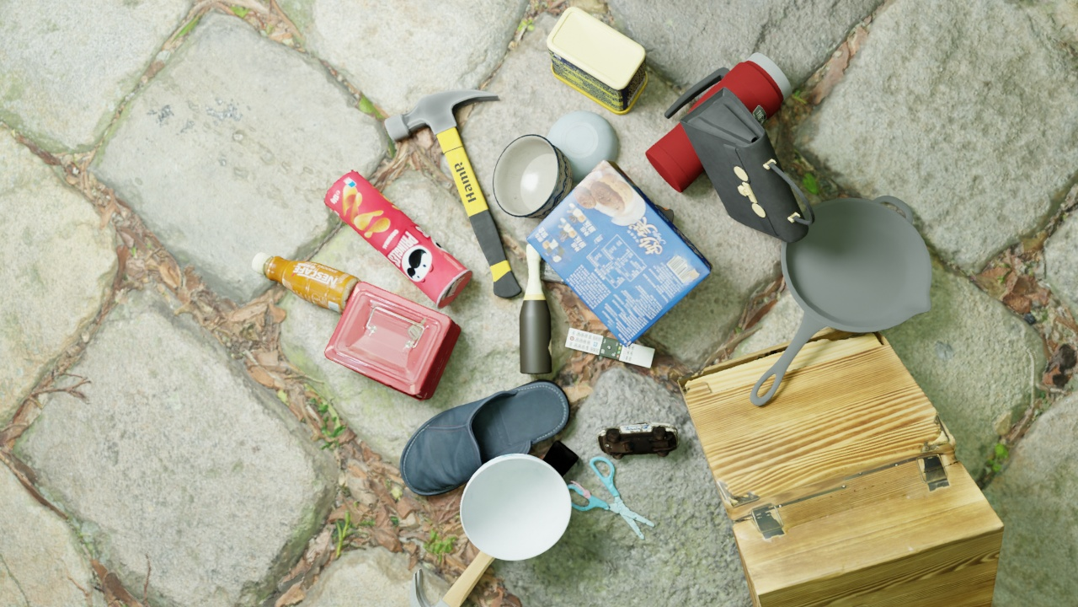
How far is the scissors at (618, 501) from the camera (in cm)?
109.0
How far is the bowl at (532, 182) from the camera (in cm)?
108.1
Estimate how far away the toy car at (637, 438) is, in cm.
107.4
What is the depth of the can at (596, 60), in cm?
107.9
